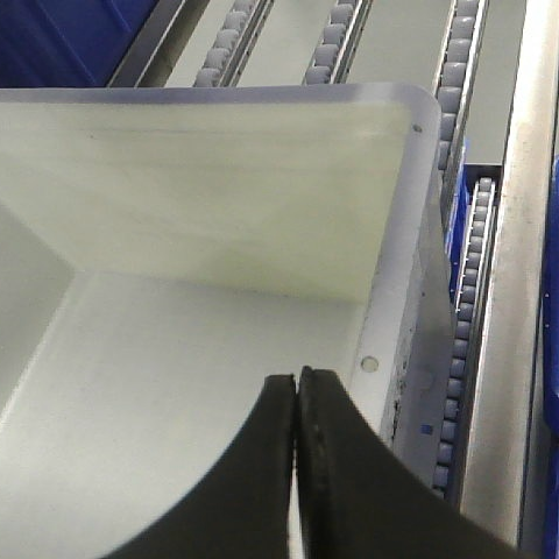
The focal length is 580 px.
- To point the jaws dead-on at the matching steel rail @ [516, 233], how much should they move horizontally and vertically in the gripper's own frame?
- Right 6.7 in, down 2.8 in
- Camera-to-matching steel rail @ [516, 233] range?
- 17.7 in
